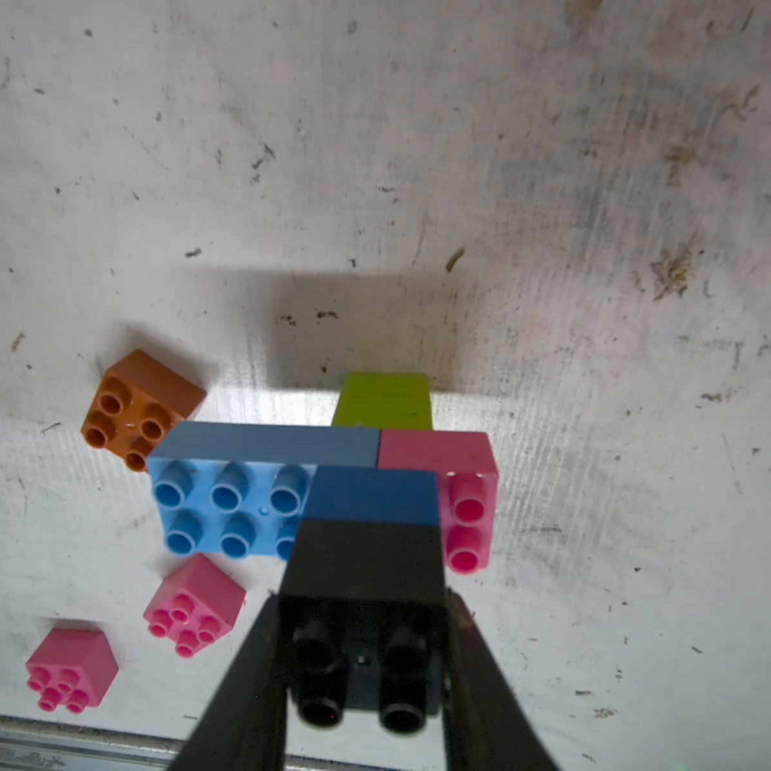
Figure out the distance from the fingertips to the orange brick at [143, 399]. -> Around 0.112 m to the orange brick at [143, 399].
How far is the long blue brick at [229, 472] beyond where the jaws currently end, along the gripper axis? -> The long blue brick at [229, 472]: 0.031 m.
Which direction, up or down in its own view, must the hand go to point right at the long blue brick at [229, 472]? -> Camera frame says up.
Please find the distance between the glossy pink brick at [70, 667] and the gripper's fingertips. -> I estimate 0.214 m.
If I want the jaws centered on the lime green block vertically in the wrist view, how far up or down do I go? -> Looks like 0.014 m up.
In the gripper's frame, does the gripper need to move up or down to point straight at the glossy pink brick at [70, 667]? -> Move down.
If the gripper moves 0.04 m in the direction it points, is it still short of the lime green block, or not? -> yes
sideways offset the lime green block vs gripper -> It's 0.005 m to the right.
